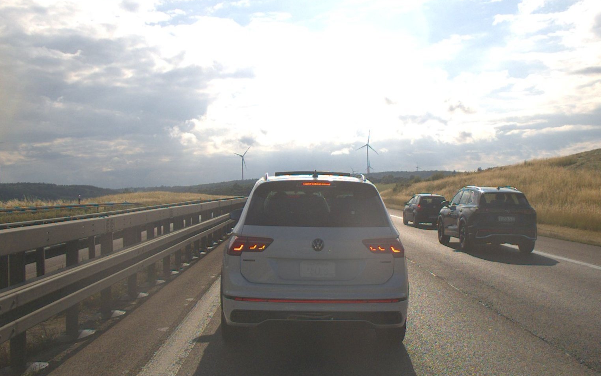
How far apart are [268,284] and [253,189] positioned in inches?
33.1

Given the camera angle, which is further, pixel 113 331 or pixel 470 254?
pixel 470 254

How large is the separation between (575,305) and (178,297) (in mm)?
5535

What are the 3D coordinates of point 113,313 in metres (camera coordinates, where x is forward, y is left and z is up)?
(8.31, 2.43, -1.56)

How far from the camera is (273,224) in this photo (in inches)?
218

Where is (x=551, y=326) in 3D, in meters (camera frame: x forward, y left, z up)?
(7.21, -2.84, -1.49)

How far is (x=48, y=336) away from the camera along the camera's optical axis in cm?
694

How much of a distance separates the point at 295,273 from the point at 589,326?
3.78 m

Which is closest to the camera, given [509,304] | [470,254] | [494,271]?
[509,304]

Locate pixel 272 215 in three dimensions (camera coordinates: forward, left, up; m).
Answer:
(5.64, 0.25, -0.23)

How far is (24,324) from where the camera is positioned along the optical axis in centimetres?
472

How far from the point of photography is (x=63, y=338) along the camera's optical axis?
692 centimetres

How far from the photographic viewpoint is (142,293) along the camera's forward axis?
9.77 meters

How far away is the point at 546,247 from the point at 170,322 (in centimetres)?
1387

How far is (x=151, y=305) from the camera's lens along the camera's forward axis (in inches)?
346

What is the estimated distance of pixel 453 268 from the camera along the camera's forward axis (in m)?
12.6

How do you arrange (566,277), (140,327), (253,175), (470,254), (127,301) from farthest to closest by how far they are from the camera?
(470,254) > (566,277) > (127,301) > (140,327) > (253,175)

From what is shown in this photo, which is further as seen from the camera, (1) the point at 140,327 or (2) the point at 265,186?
(1) the point at 140,327

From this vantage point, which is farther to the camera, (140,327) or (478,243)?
(478,243)

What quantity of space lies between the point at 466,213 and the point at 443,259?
199cm

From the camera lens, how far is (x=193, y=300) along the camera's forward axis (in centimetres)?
872

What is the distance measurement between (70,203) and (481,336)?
151 feet

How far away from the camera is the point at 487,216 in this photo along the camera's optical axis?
15.9m
